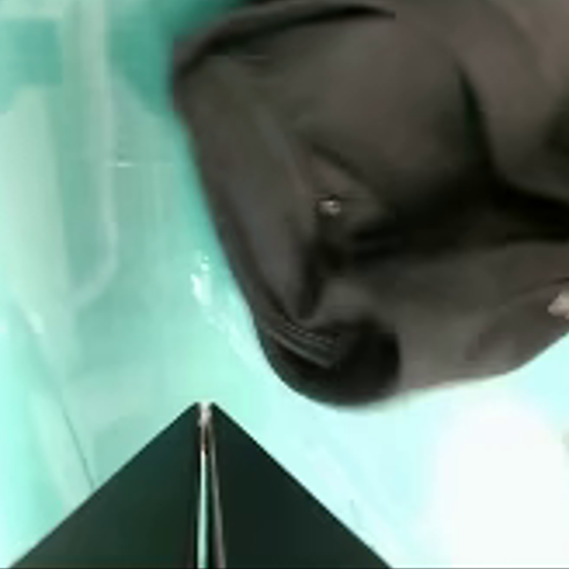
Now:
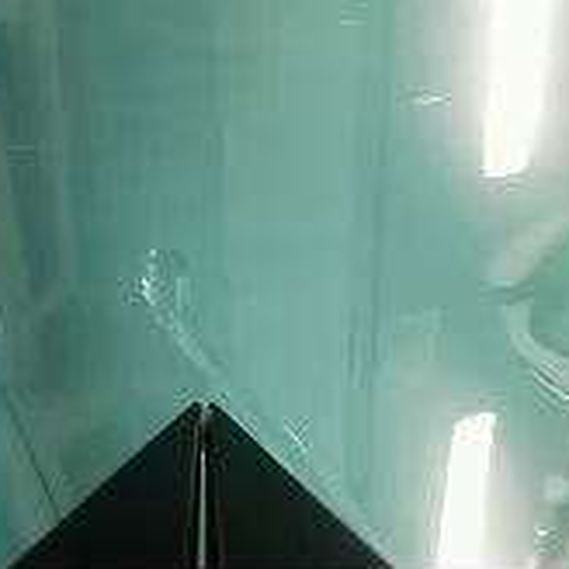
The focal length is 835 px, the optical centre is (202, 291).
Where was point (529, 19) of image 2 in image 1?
out of view
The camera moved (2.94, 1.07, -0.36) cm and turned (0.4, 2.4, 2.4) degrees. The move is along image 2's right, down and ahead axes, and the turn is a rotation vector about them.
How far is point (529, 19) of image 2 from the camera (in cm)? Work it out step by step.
Match in image 1: out of view, so can't triangulate
Depth ~ 36.5 cm
